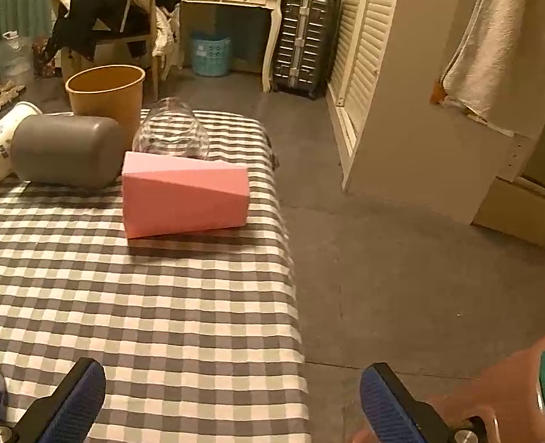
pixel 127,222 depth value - 24.3 cm
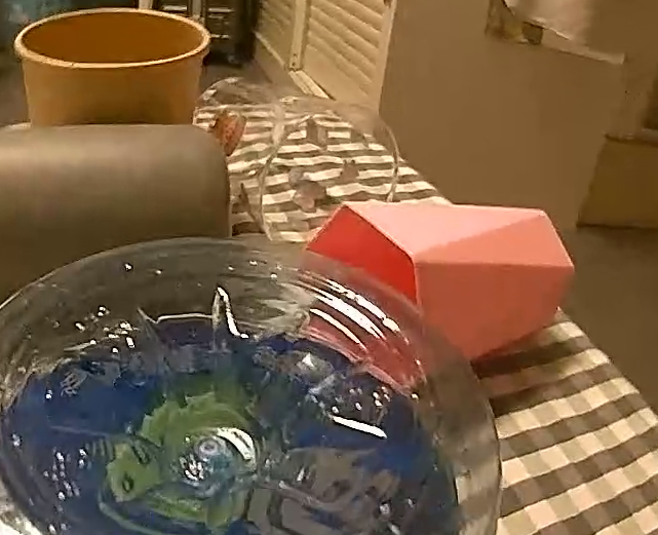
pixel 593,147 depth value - 143.6 cm
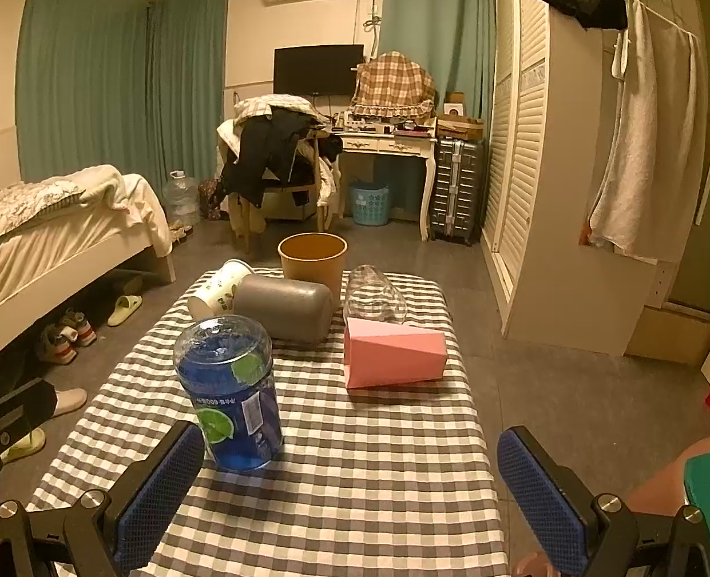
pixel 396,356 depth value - 32.1 cm
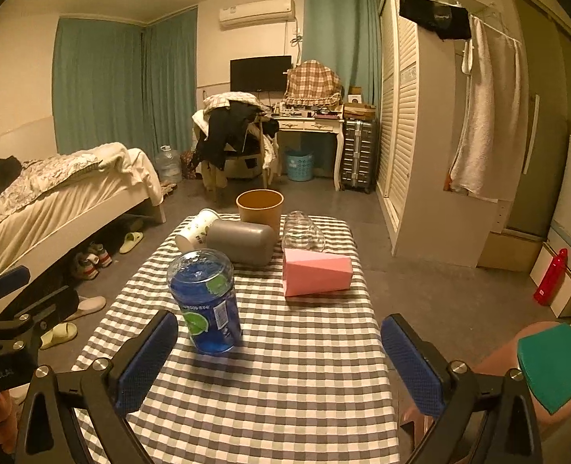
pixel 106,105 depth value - 221.1 cm
